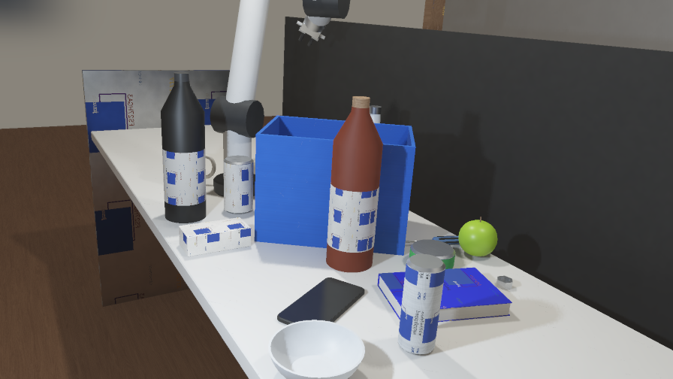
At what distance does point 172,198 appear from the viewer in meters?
1.14

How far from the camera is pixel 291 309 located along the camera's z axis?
32.73 inches

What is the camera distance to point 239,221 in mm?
1074

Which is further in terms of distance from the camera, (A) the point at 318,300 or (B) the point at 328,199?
(B) the point at 328,199

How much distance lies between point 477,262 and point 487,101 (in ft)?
1.42

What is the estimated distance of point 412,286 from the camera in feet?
2.37

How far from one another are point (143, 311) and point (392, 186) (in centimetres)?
143.8

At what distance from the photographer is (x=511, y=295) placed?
93.2 cm

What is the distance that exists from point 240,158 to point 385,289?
492 mm

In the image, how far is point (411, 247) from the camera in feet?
3.35

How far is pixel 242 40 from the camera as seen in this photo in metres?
1.27

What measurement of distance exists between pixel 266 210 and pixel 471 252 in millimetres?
412

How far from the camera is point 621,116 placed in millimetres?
1010

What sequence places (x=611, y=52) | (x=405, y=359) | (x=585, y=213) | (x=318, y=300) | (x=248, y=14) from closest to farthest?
(x=405, y=359)
(x=318, y=300)
(x=611, y=52)
(x=585, y=213)
(x=248, y=14)

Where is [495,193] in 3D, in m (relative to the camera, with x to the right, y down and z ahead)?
(0.384, 0.010, 1.299)

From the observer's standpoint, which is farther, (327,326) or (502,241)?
(502,241)

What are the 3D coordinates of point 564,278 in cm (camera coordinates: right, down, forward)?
(49.1, 19.2, 115.8)
